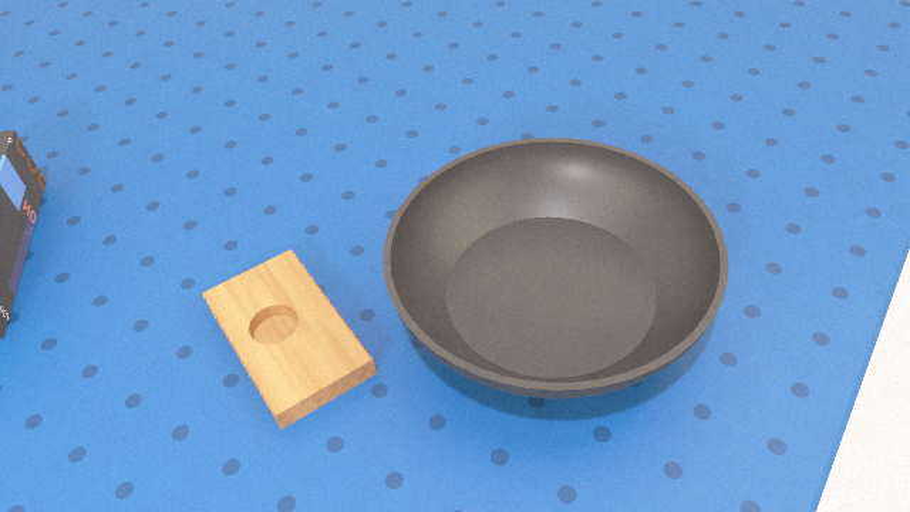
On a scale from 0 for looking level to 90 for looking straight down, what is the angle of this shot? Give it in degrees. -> Approximately 47°.
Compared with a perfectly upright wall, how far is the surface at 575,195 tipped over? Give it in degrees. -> Approximately 47°.
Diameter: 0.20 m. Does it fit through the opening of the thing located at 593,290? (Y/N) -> N.
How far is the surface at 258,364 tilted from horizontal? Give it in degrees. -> Approximately 0°.
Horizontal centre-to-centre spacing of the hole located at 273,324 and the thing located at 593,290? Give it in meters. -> Approximately 0.10 m.
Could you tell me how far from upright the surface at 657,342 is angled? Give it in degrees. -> Approximately 48°.
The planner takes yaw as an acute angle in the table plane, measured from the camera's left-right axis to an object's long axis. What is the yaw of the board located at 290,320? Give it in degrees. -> Approximately 56°.
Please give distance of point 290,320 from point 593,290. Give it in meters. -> Approximately 0.11 m.
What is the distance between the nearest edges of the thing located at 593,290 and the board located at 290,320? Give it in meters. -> Approximately 0.02 m.
